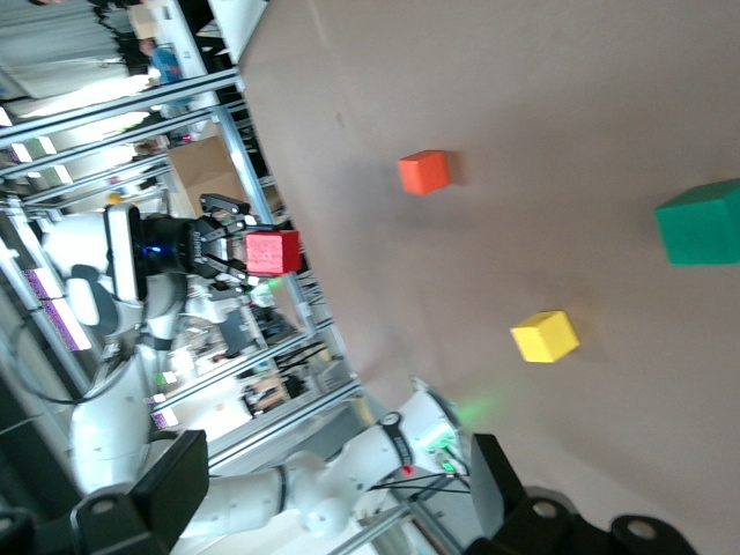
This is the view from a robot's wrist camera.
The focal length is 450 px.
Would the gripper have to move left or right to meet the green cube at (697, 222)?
Right!
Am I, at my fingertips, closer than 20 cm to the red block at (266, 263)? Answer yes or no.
no
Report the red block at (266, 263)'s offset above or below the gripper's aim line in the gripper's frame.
The up/down offset of the red block at (266, 263) from the tool axis, in the tool frame, is 39 mm up.
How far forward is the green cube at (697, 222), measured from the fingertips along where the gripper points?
Estimated 163 mm.
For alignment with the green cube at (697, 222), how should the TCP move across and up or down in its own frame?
It's 246 mm to the right and 82 mm up in the gripper's frame.
